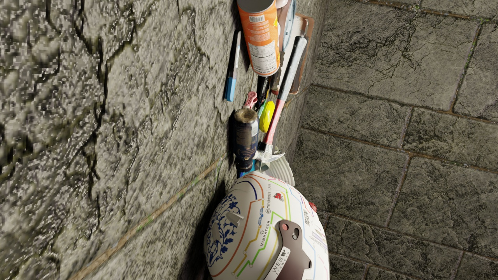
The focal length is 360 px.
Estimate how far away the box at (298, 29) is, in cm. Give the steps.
Edge pixels: (296, 12), (276, 95)
Physical size ≈ 22.5 cm
Size in pixels = √((296 - 276)² + (95 - 12)²) = 85 px
Distance = focal length × physical size / size in pixels = 360 × 22.5 / 85 = 95.3 cm
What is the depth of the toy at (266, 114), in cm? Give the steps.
Edge pixels: (271, 100), (261, 131)
Physical size ≈ 9.1 cm
Size in pixels = √((271 - 261)² + (131 - 100)²) = 33 px
Distance = focal length × physical size / size in pixels = 360 × 9.1 / 33 = 99.3 cm
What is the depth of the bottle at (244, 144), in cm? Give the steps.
Edge pixels: (245, 108), (245, 172)
Physical size ≈ 13.9 cm
Size in pixels = 172 - 108 = 64 px
Distance = focal length × physical size / size in pixels = 360 × 13.9 / 64 = 78.2 cm
